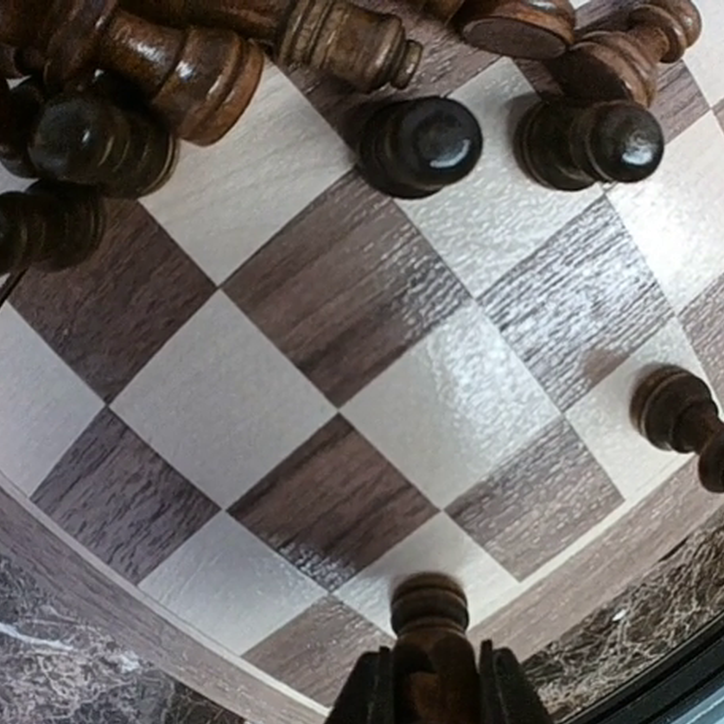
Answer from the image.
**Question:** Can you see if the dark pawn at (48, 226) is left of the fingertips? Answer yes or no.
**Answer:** yes

